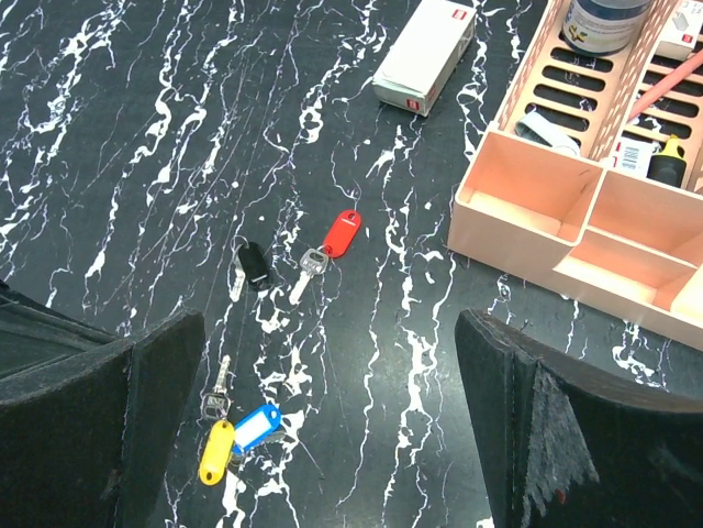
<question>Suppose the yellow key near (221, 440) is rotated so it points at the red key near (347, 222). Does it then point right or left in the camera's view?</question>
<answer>right</answer>
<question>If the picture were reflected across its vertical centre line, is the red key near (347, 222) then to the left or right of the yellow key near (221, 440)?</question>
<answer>left</answer>
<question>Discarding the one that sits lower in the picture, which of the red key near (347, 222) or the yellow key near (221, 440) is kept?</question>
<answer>the red key</answer>
